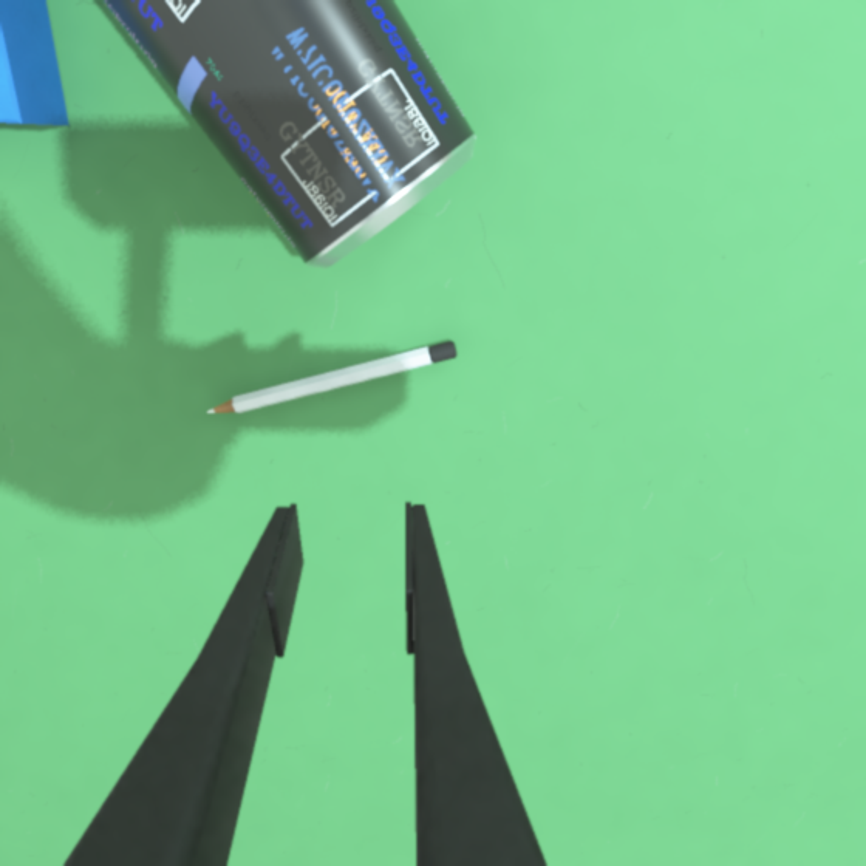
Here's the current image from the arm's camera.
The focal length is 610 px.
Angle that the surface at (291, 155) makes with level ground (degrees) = 19
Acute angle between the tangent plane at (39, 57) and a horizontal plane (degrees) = 90
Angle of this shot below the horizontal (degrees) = 65
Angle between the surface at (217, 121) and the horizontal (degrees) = 45
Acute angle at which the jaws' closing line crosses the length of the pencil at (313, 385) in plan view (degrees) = 16
